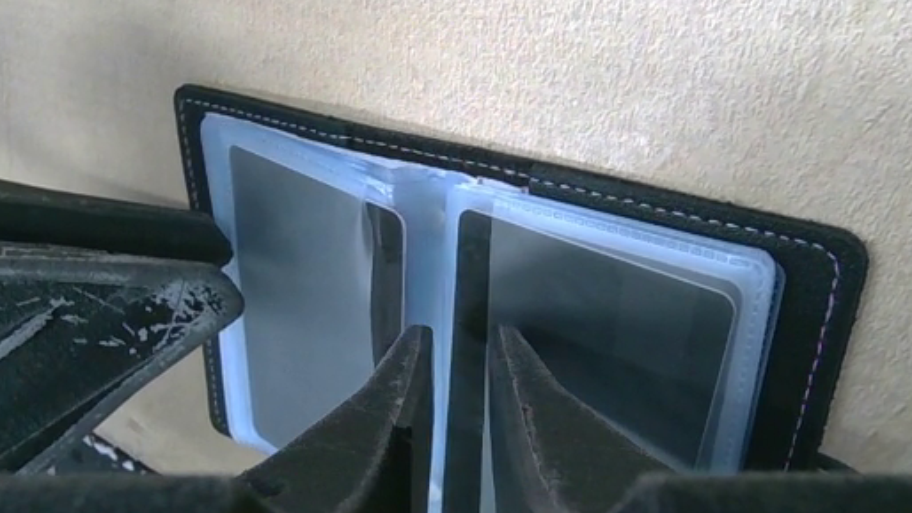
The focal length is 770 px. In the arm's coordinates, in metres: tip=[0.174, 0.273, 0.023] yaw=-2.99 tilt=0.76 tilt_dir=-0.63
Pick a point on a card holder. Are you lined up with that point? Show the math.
Card holder: pixel (676, 297)
Going straight down, the gripper lands at: (501, 311)
Gap right in the picture ≈ 0.038 m
Gap up in the picture ≈ 0.015 m
Picture right, in the arm's axes = (cos(yaw), sin(yaw)) = (cos(-2.99), sin(-2.99)) = (-0.989, -0.151)
Picture up, in the arm's axes = (-sin(yaw), cos(yaw)) = (0.151, -0.989)
Move = gap right × picture right + gap up × picture up = 0.038 × (-0.989, -0.151) + 0.015 × (0.151, -0.989) = (-0.035, -0.021) m
New position = tip + move = (0.174, 0.273) + (-0.035, -0.021) = (0.139, 0.252) m
Length of the move = √((-0.035)² + (-0.021)²) = 0.041 m
Lined up (within 0.02 m)? 0.041 ≥ 0.02, so no
